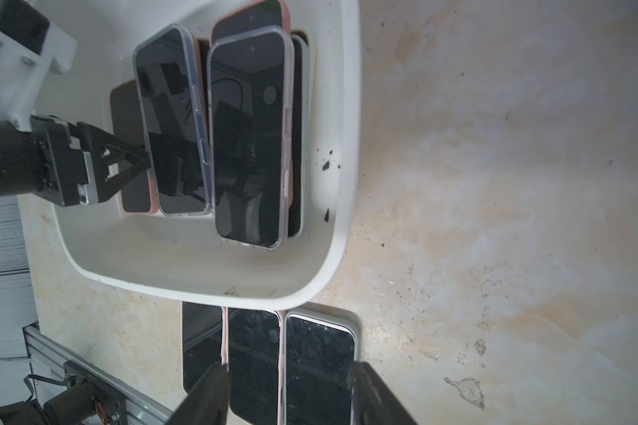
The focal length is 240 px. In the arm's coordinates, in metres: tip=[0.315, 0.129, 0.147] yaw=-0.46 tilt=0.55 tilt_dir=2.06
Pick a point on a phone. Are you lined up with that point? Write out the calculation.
Phone: pixel (168, 56)
Where the gripper would land: (360, 267)
Gap right in the image ~ -0.163 m
Gap up in the image ~ 0.169 m
Image right, in the arm's axes = (cos(yaw), sin(yaw)) = (cos(-0.46), sin(-0.46)) = (0.896, -0.444)
Image up, in the arm's axes = (-sin(yaw), cos(yaw)) = (0.444, 0.896)
Move = gap right * image right + gap up * image up = -0.163 * (0.896, -0.444) + 0.169 * (0.444, 0.896) = (-0.071, 0.224) m
Goal = tip + move = (0.315, 0.129) + (-0.071, 0.224) = (0.244, 0.353) m
Length of the move = sqrt((-0.071)**2 + 0.224**2) = 0.235 m
Lined up (within 0.02 m)? 0.235 >= 0.02, so no
